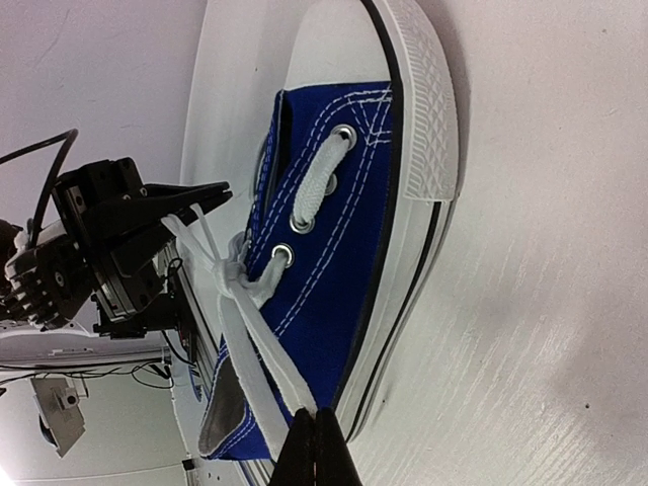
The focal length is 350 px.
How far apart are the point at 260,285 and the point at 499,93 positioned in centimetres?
11.4

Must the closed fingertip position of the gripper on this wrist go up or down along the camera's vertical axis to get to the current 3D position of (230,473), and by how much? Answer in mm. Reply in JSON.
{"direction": "down", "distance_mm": 255}

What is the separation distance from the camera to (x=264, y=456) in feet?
0.534

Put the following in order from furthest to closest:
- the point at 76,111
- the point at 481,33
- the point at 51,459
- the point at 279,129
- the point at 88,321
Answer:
1. the point at 51,459
2. the point at 76,111
3. the point at 88,321
4. the point at 279,129
5. the point at 481,33

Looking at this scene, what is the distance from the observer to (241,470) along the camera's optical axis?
332 mm

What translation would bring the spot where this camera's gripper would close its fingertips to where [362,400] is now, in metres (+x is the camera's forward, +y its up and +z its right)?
(0.066, -0.026, 0.021)

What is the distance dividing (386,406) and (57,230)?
222 mm

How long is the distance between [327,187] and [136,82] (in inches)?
22.74

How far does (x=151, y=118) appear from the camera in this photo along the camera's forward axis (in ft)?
1.829

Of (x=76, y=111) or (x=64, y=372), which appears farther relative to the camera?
(x=64, y=372)

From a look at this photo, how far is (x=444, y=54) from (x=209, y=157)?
36.9 centimetres

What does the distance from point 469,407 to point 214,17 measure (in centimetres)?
58.1

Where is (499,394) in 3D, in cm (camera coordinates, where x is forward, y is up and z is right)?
(10.6, -5.4, 6.6)

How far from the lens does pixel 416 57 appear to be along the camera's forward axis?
0.103m

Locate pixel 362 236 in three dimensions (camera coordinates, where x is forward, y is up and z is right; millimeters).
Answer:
(123, 3, 16)

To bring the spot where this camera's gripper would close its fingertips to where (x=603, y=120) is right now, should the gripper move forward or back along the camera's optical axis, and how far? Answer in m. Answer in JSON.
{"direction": "back", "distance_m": 0.021}

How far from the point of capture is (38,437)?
1023 millimetres

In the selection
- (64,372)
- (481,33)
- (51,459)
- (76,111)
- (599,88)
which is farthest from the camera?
(51,459)

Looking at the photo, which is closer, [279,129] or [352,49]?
[352,49]

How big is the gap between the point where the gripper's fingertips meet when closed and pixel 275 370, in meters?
0.021

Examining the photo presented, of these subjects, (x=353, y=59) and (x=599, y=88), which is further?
(x=353, y=59)

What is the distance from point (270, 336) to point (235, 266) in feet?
0.129

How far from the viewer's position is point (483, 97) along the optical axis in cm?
10.9

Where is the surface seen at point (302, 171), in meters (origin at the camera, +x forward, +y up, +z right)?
(0.124, 0.026, -0.005)

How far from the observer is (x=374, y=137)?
4.48 inches

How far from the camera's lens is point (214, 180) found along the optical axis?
0.407 m

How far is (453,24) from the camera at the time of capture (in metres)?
0.115
